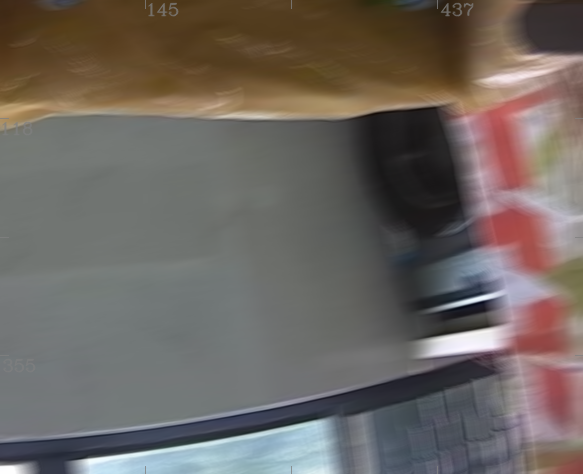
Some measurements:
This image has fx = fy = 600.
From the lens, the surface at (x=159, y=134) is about one hundred thirty-nine centimetres away.
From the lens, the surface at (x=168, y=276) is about one hundred thirty-three centimetres away.
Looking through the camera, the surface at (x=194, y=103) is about twenty-eight centimetres away.
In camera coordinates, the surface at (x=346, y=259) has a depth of one hundred forty-eight centimetres.
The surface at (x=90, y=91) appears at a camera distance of twenty-five centimetres.
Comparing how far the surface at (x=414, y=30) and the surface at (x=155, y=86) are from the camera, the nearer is the surface at (x=155, y=86).
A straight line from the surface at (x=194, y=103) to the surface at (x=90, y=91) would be five centimetres long.
